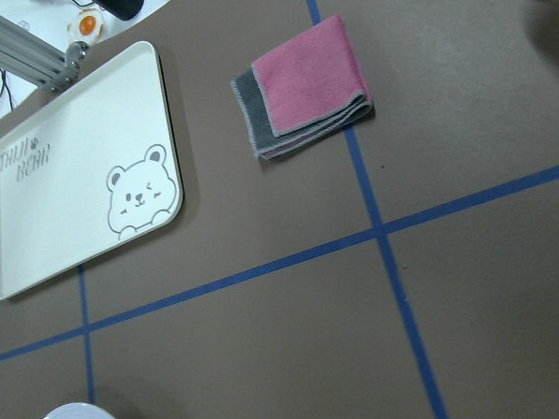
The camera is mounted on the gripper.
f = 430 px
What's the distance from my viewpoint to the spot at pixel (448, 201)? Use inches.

14.5 inches

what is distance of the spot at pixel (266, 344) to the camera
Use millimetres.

420 millimetres

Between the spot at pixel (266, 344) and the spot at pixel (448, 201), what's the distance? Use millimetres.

215 millimetres

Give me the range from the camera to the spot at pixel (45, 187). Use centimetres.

63.9 centimetres

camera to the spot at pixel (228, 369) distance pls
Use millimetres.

433 millimetres

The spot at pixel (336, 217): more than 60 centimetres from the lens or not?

No

